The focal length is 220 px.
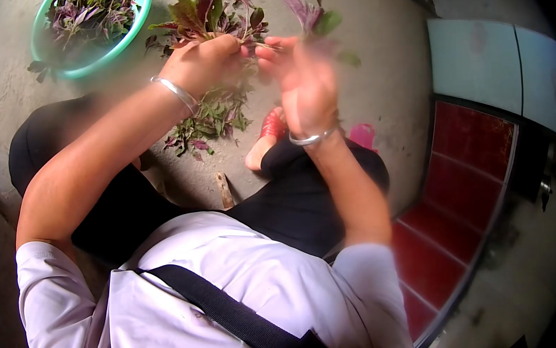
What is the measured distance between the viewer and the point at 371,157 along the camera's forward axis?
15.00 inches

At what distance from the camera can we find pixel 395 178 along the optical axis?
1.212m

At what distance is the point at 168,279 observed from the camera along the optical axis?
0.168m

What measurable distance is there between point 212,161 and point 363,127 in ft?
2.142

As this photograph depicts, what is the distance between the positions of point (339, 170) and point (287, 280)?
15.2cm

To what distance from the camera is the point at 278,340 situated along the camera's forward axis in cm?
13.5

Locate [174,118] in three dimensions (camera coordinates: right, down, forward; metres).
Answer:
(-0.097, -0.054, 0.183)

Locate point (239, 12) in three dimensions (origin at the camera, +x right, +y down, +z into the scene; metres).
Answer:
(-0.105, -0.512, 0.534)

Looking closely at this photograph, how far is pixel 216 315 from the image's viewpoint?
0.147 m

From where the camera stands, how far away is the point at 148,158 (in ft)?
1.815

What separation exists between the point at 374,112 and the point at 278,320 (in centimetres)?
105.3

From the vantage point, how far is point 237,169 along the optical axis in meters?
0.715

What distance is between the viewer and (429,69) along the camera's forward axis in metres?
1.174

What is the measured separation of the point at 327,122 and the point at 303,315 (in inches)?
7.97

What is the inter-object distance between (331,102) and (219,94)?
454 mm

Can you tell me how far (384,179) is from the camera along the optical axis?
380 millimetres

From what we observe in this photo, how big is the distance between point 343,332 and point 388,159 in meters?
1.169

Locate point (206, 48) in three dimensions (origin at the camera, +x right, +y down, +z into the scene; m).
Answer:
(-0.063, -0.116, 0.167)
